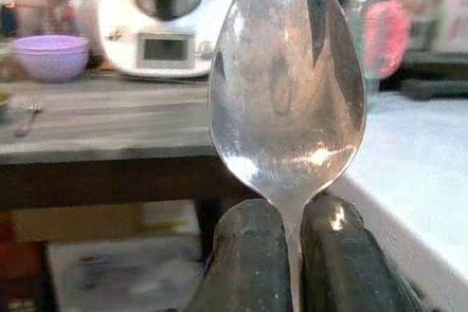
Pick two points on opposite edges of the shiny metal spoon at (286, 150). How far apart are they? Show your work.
Physical size ≈ 3.8 cm
Opposite edges: (217, 150), (356, 150)
Apparent size = 356 - 217 = 139 px
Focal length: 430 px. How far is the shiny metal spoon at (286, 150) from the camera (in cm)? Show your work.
Depth = focal length × physical size / apparent size = 430 × 3.8 / 139 = 11.8 cm
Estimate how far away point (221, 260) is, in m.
0.073
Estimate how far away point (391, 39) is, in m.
0.872
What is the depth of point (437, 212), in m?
0.415
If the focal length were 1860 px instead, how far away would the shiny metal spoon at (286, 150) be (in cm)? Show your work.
Depth = focal length × physical size / apparent size = 1860 × 3.8 / 139 = 50.8 cm
